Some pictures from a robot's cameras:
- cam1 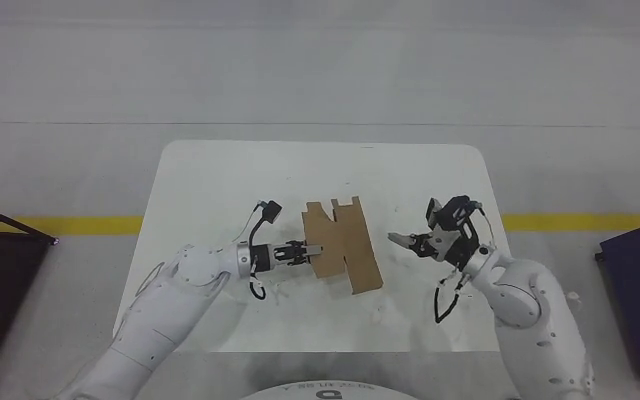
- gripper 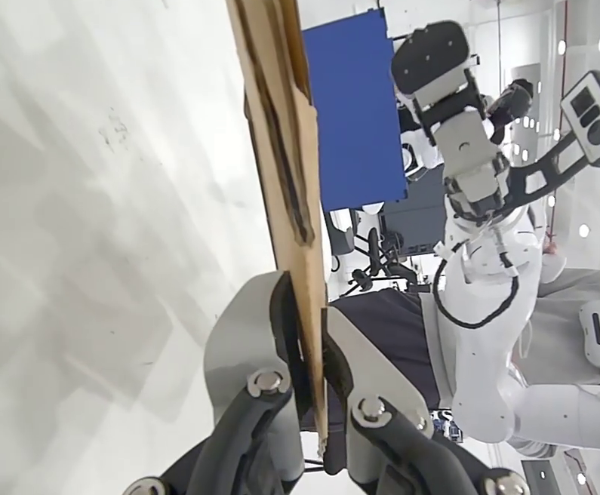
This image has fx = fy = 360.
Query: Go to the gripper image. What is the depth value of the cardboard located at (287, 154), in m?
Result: 0.090 metres
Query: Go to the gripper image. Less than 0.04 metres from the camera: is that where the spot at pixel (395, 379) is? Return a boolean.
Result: false
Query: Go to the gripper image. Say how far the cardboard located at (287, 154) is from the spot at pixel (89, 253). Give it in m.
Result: 0.151 metres
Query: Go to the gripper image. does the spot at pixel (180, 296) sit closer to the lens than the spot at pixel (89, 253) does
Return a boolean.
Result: false
